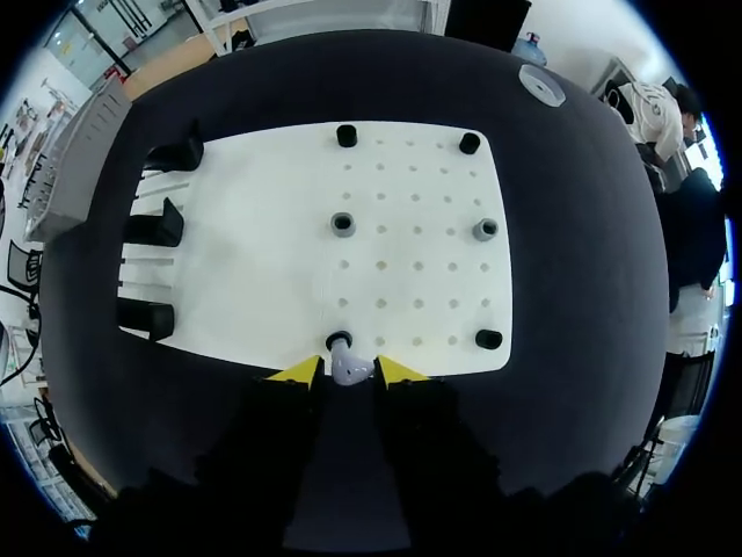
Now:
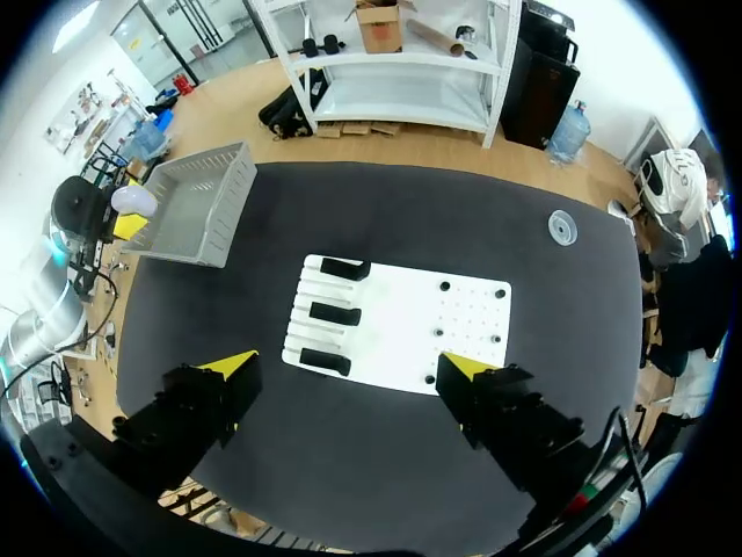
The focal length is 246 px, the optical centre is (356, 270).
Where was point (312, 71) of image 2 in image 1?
[237, 33]
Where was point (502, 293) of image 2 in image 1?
[474, 141]
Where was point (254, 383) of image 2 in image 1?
on the gripper
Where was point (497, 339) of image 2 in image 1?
[490, 229]
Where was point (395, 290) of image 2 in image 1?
[254, 165]
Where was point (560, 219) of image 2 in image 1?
[534, 78]
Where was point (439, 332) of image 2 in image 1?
[347, 224]
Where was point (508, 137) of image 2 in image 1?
hidden
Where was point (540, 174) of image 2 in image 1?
hidden
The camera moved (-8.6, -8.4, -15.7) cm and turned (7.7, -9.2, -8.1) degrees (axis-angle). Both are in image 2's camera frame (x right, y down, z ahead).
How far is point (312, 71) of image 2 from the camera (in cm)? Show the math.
Match in image 1: (237, 33)
Lens distortion: too large to triangulate
Depth ~ 140.1 cm
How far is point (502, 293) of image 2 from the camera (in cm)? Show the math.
Match in image 1: (474, 141)
Lens distortion: too large to triangulate
Depth ~ 28.5 cm
